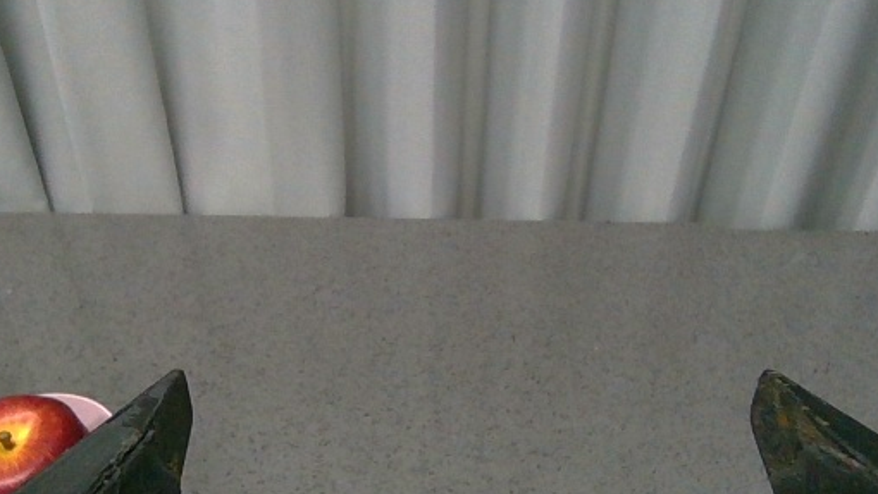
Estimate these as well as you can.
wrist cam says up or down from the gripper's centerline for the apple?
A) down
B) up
A
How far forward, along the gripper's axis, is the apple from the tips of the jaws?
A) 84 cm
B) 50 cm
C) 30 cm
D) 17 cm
D
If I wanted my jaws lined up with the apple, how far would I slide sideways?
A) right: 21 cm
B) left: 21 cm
B
